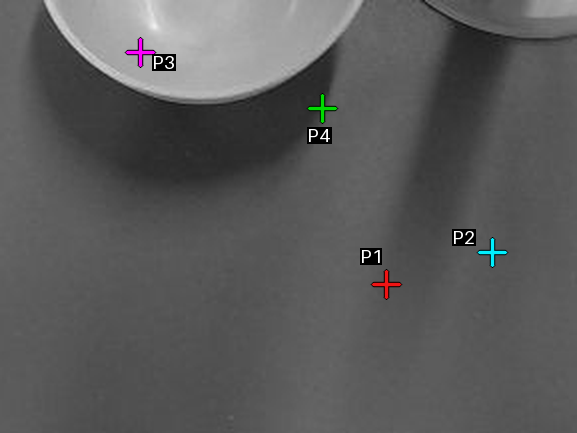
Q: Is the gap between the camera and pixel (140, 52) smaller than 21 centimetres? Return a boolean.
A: false
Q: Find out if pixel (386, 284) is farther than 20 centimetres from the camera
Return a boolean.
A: true
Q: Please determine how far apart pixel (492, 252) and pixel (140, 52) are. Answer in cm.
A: 17.1 centimetres
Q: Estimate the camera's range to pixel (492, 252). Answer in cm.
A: 40.3 centimetres
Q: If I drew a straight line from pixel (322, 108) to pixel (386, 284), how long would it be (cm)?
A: 8.1 centimetres
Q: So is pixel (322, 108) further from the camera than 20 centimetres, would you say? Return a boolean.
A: true
